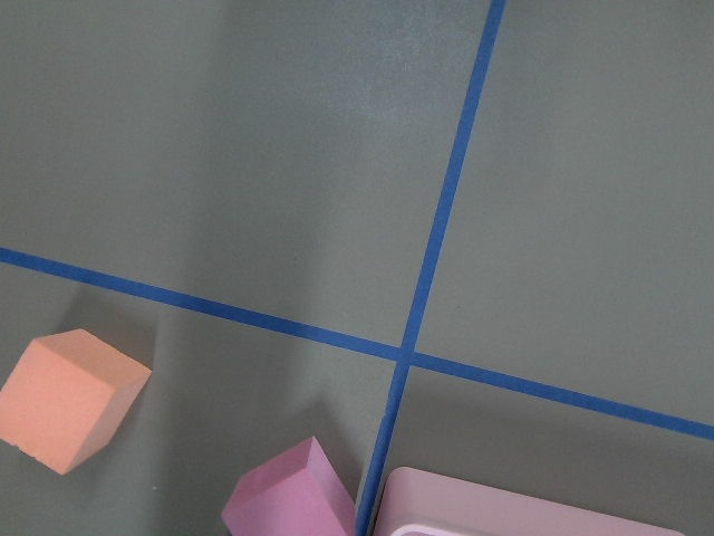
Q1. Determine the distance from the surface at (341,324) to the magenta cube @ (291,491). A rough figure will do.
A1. 5 inches

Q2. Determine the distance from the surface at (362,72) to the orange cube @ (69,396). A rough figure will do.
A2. 11 inches

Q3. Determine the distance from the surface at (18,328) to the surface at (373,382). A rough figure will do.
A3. 10 inches

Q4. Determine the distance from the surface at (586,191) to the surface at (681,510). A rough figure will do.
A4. 10 inches

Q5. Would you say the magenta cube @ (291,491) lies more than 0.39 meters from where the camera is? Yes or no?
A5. No

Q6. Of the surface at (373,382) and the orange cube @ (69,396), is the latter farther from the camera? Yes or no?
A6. No

